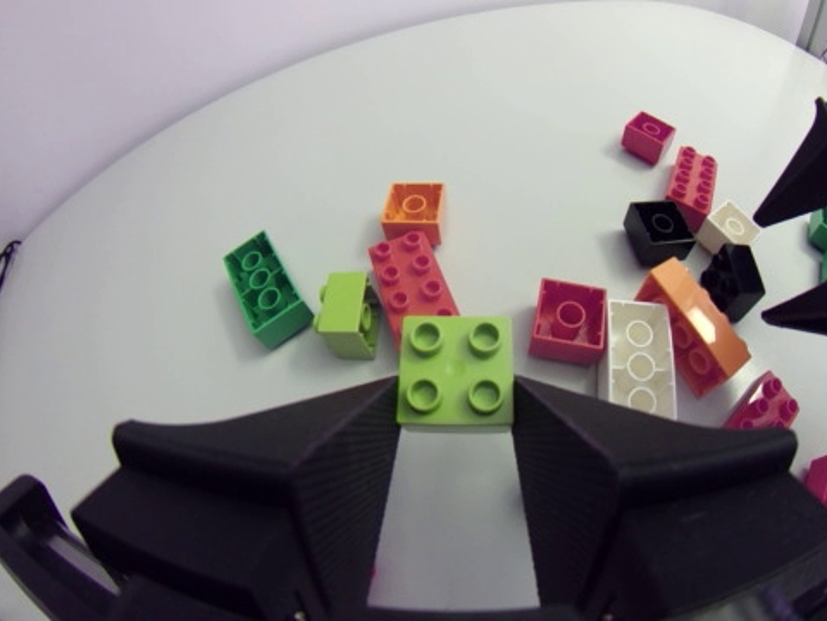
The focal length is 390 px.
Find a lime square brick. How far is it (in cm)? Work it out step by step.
Location: (455, 366)
Edge pixels: (398, 370), (511, 373)
Apparent span = √((511 − 398)² + (373 − 370)²) = 113 px
Actual span ≈ 3.1 cm
Depth = focal length × actual span ÷ apparent span = 390 × 3.1 ÷ 113 = 10.7 cm
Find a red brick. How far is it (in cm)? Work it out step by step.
Location: (414, 280)
Edge pixels: (379, 298), (442, 273)
Apparent span = √((442 − 379)² + (298 − 273)²) = 68 px
Actual span ≈ 3.2 cm
Depth = focal length × actual span ÷ apparent span = 390 × 3.2 ÷ 68 = 18.4 cm
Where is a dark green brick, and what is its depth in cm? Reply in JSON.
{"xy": [267, 292], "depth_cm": 19.0}
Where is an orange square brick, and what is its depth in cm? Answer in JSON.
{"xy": [414, 207], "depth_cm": 22.1}
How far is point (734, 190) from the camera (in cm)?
23.3
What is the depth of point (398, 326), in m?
0.175
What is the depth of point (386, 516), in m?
0.146
